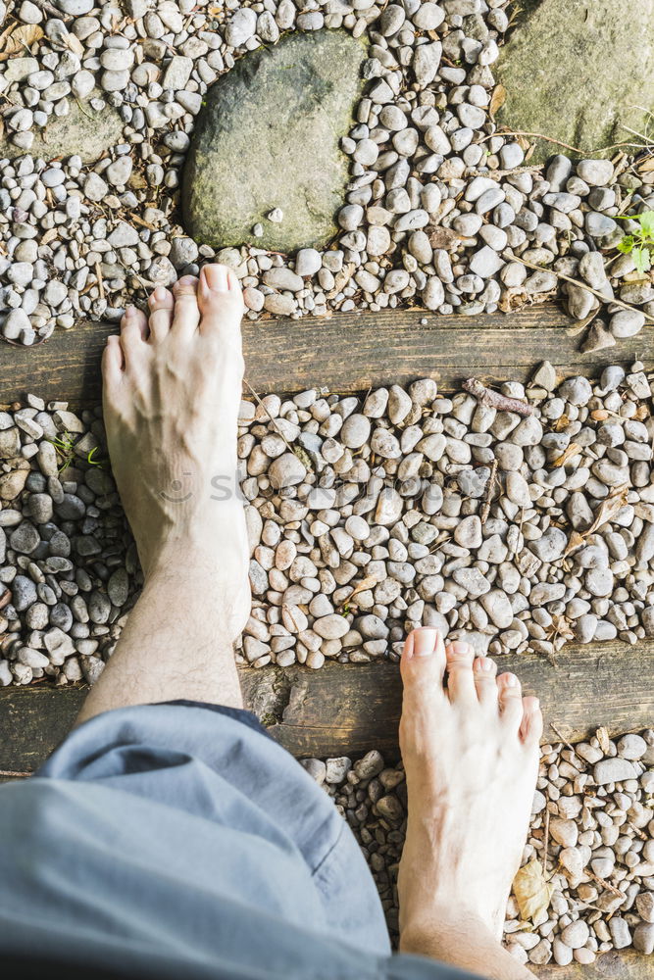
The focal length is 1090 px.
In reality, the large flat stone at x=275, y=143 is 5 inches wide.
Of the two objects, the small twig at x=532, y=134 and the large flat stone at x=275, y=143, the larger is the large flat stone.
